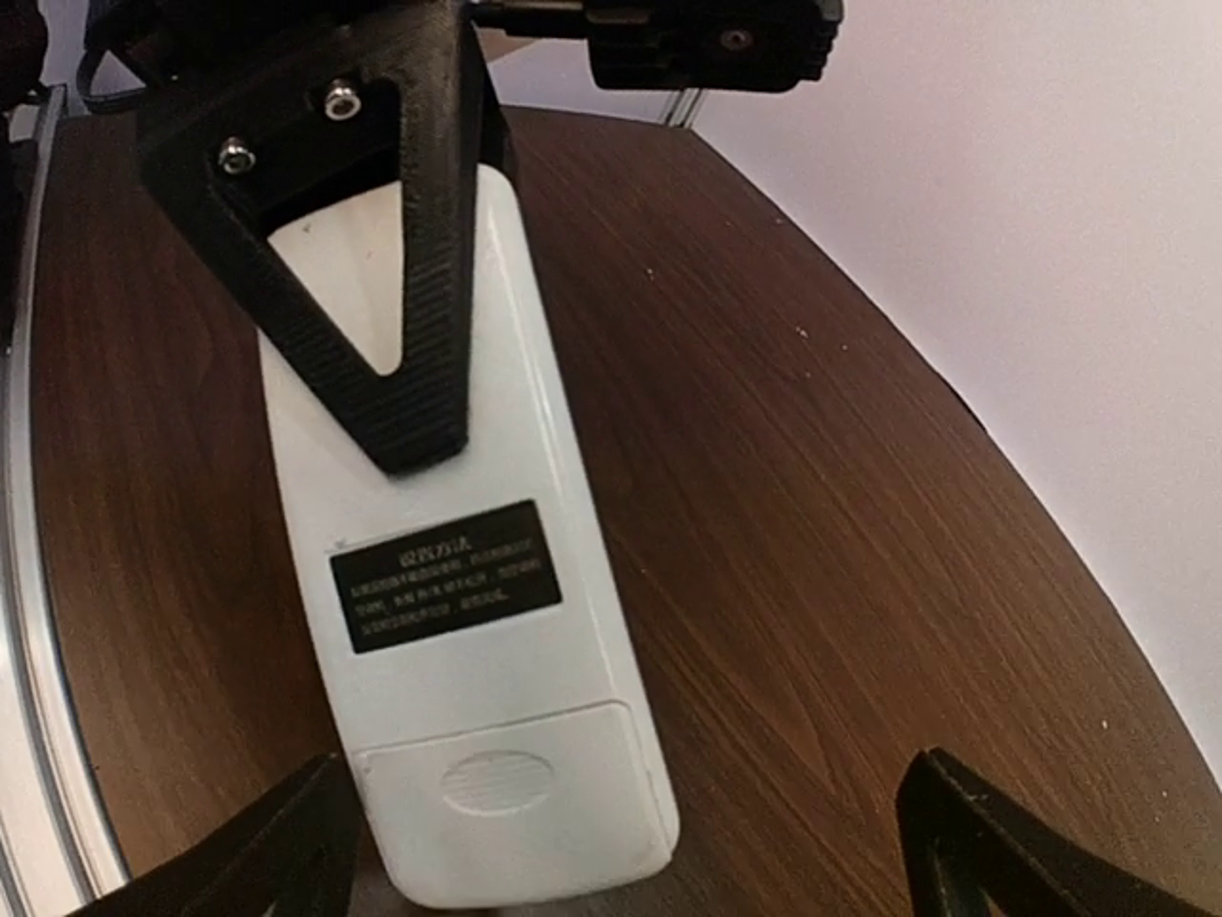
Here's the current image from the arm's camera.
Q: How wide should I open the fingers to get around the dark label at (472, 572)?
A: 0.017 m
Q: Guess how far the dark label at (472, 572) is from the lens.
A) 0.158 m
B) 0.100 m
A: B
